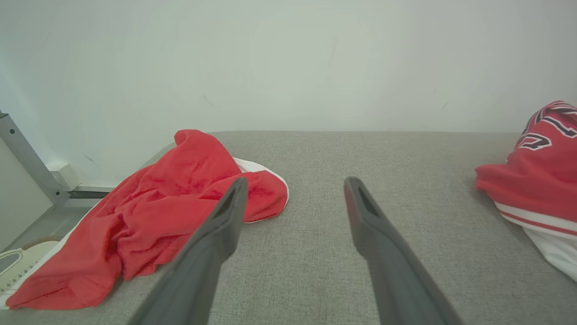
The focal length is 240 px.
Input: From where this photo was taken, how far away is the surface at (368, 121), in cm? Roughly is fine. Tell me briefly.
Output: Depth: 61 cm.
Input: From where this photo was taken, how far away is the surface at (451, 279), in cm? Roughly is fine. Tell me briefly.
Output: Depth: 20 cm.
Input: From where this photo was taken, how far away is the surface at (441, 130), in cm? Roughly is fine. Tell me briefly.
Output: Depth: 60 cm.
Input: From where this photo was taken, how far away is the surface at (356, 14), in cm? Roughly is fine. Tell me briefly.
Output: Depth: 51 cm.
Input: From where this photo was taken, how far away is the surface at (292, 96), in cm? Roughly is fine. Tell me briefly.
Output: Depth: 60 cm.
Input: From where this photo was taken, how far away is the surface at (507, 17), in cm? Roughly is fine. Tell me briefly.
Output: Depth: 47 cm.
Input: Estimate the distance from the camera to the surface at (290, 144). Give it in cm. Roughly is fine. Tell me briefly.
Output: 42 cm from the camera.
